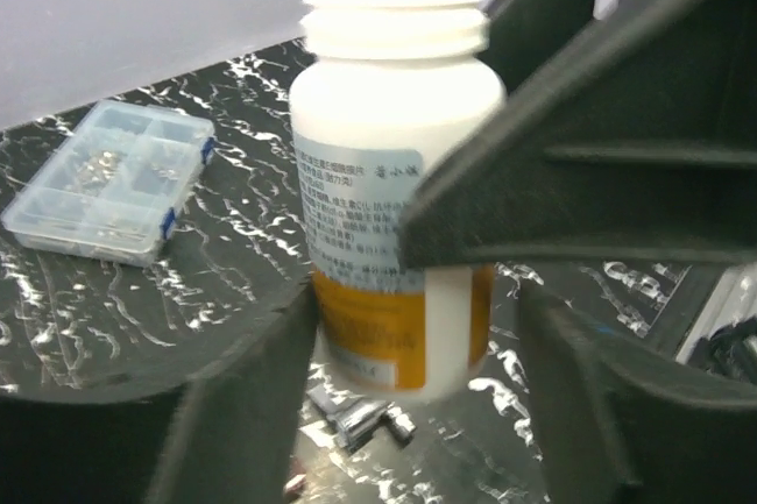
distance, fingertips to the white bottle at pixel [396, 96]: 3 in
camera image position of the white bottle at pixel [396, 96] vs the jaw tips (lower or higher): higher
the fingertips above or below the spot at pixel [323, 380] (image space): above
